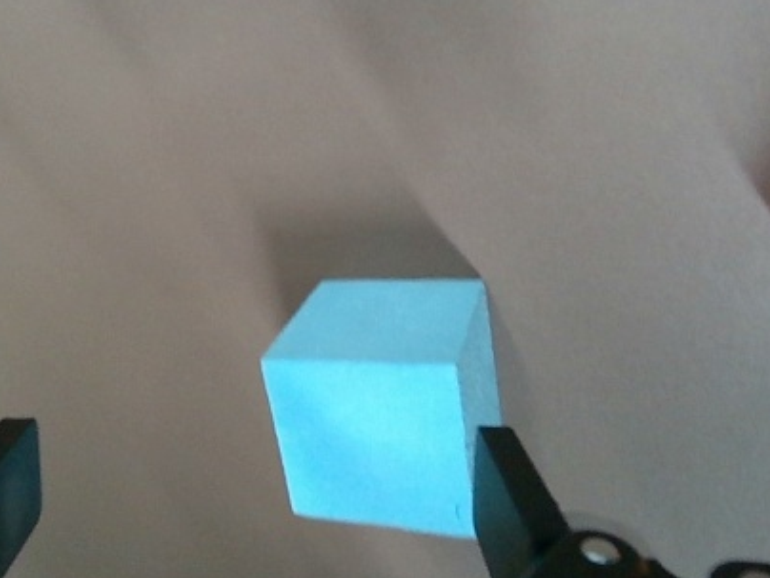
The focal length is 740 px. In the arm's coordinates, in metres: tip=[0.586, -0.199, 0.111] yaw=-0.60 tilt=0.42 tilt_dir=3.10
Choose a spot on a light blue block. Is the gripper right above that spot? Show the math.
Light blue block: at (382, 386)
Where the gripper would land: (388, 263)
Gap right in the image ≈ 0.013 m
Gap up in the image ≈ -0.014 m
Image right, in the arm's axes = (cos(yaw), sin(yaw)) = (cos(-0.60), sin(-0.60)) = (0.825, -0.565)
Image up, in the arm's axes = (-sin(yaw), cos(yaw)) = (0.565, 0.825)
Move = gap right × image right + gap up × image up = 0.013 × (0.825, -0.565) + (-0.014) × (0.565, 0.825) = (0.003, -0.019) m
New position = tip + move = (0.586, -0.199) + (0.003, -0.019) = (0.589, -0.218) m
Distance to move = √(0.003² + (-0.019)²) = 0.019 m
Lined up (within 0.02 m)? 0.019 < 0.02, so yes
